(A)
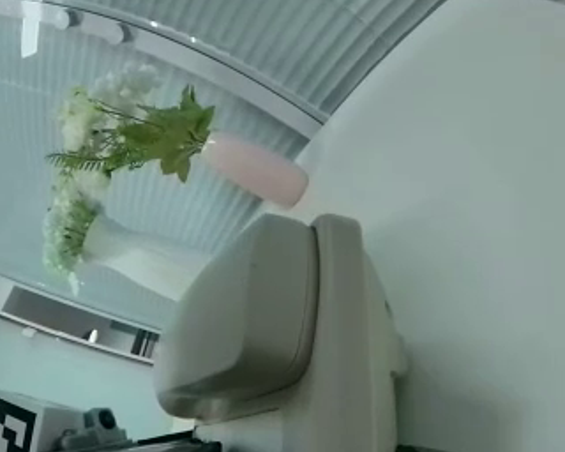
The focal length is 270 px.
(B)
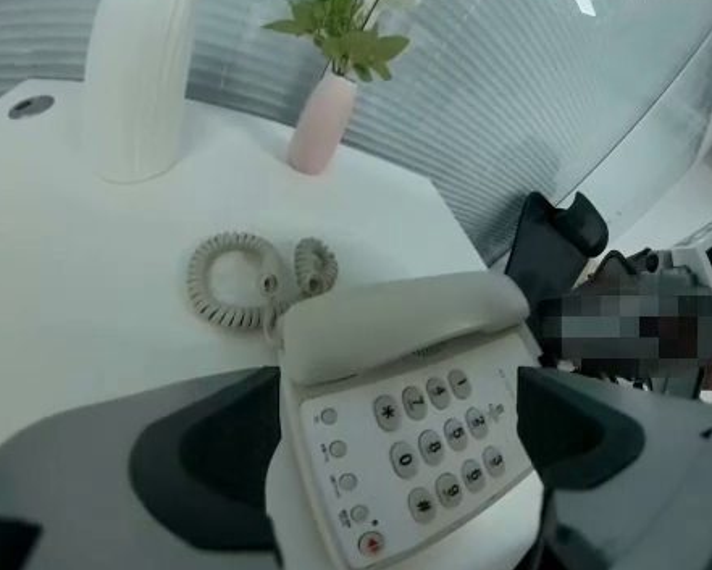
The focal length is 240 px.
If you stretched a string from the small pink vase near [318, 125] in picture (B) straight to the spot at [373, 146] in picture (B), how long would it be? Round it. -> Estimated: 0.25 m.
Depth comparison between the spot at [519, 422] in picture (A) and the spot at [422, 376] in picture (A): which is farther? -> Farther: the spot at [422, 376] in picture (A)
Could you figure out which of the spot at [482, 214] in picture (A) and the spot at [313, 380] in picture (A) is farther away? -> I'd go with the spot at [482, 214] in picture (A).
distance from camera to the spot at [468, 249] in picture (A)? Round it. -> I'd say 0.11 m.
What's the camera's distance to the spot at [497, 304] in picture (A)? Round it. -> The camera is 0.08 m from the spot at [497, 304] in picture (A).
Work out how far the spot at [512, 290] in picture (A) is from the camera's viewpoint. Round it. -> About 0.08 m.
